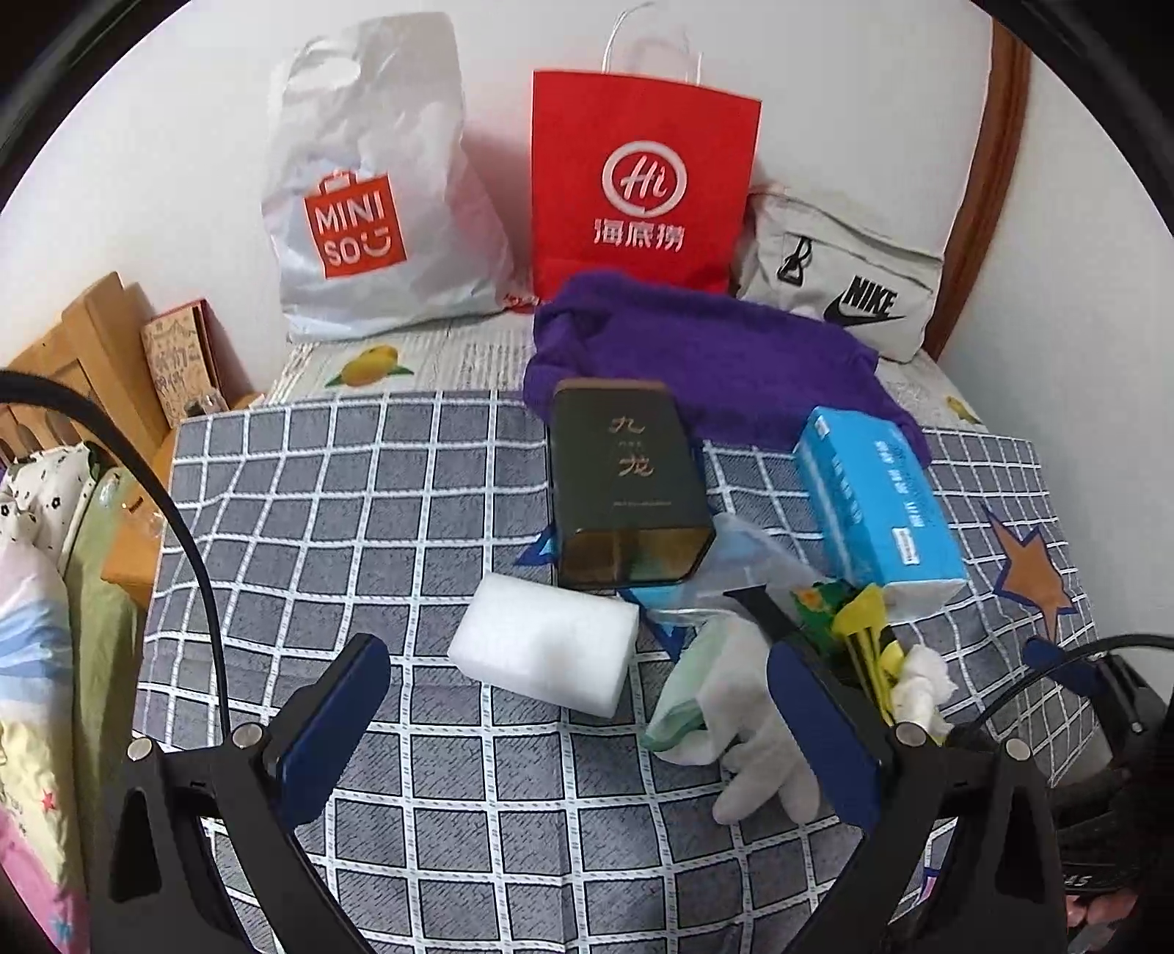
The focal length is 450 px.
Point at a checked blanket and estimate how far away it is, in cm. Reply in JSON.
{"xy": [331, 500], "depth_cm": 28.6}
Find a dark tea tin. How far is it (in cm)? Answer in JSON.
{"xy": [626, 481], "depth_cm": 23.6}
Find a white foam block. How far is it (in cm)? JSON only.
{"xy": [544, 646], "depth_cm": 19.9}
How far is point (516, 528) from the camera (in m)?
0.285
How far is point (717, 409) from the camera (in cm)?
32.5
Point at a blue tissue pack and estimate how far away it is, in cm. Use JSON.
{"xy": [880, 500], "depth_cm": 25.2}
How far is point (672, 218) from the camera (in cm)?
39.8
